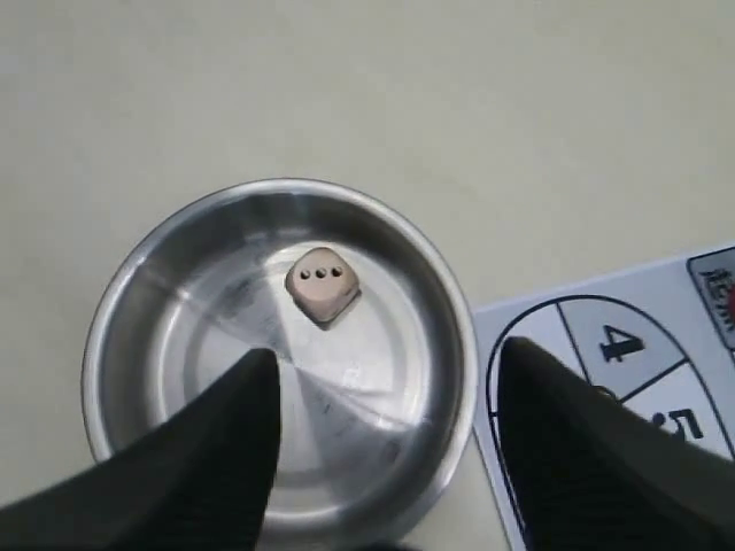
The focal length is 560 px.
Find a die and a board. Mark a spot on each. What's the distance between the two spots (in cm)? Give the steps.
Die: at (320, 284), depth: about 29.0 cm
Board: at (643, 344), depth: about 30.5 cm
Offset in the image plane: about 17.4 cm
Depth offset = 30.5 - 29.0 = 1.5 cm
Straight-line distance = sqrt(offset in the image plane^2 + depth offset^2) = sqrt(17.4^2 + 1.5^2) = 17.5 cm
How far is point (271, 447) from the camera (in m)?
0.11
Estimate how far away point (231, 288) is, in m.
0.31
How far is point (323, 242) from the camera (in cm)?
31.9
